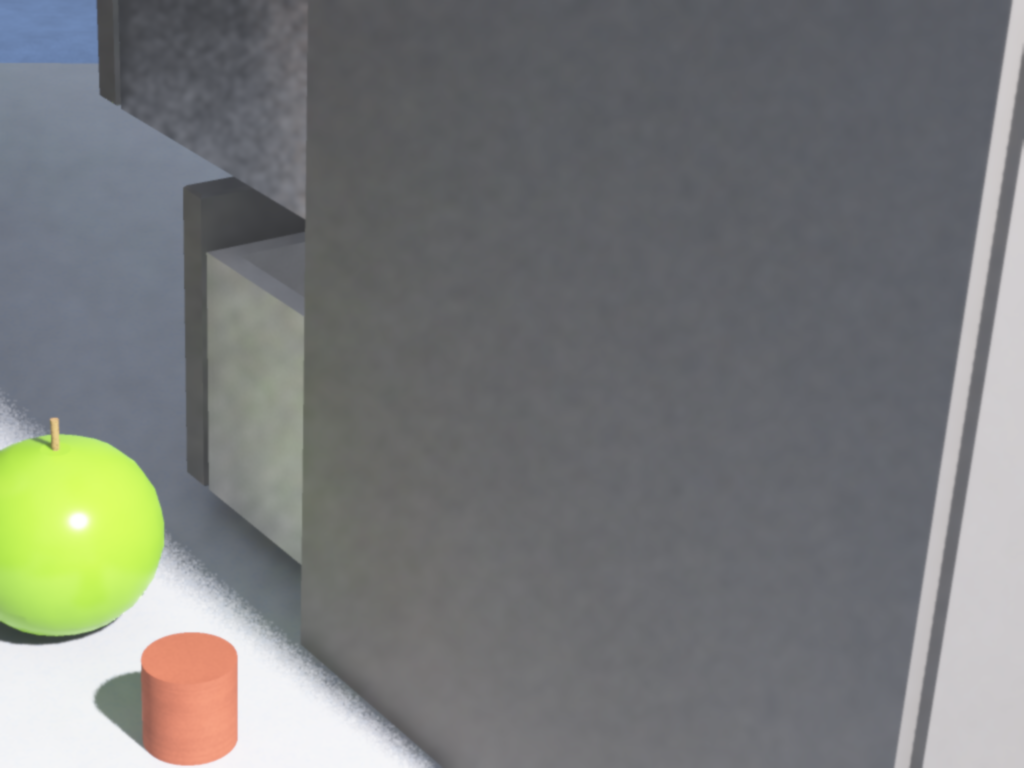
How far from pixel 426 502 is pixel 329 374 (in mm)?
54

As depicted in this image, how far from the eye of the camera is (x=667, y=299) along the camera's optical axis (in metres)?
0.492

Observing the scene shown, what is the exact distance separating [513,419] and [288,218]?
19.7cm

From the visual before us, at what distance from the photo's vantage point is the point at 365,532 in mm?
629

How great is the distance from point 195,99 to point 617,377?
0.775ft

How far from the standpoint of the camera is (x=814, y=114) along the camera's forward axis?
440mm

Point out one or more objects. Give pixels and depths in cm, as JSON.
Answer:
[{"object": "cylinder", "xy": [189, 698], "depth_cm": 60.7}]

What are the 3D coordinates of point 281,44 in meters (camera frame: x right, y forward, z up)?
(-0.069, 0.641, 0.101)

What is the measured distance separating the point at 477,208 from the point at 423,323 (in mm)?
46

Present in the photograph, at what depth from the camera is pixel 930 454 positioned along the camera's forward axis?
0.435 m

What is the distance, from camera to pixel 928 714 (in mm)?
460

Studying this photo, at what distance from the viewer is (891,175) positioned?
1.399 ft

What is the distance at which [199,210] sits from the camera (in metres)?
0.702

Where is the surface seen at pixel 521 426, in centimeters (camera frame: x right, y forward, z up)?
(0.2, 55.2, -1.1)

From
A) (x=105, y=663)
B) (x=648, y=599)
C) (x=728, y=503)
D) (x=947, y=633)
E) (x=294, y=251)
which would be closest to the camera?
(x=947, y=633)

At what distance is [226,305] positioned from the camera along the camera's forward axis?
0.706 m

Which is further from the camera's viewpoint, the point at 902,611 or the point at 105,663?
the point at 105,663

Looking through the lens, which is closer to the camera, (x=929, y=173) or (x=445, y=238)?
(x=929, y=173)
